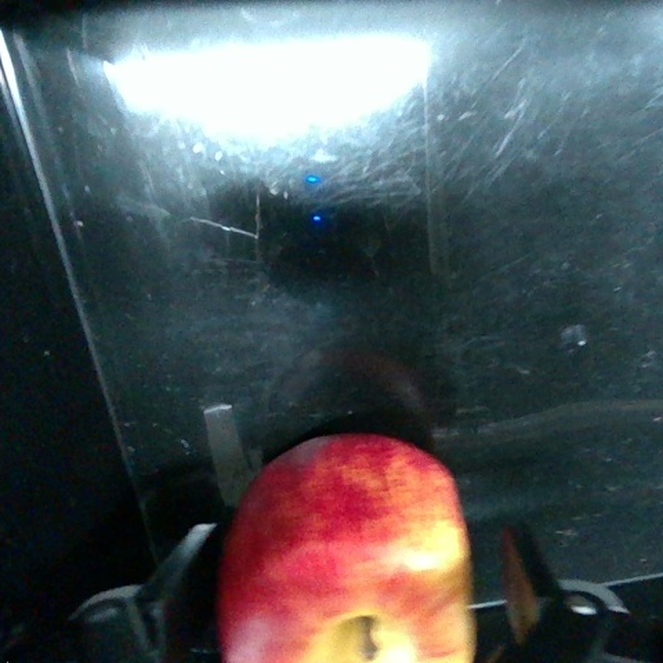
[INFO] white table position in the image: Not visible.
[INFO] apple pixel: (348, 554)
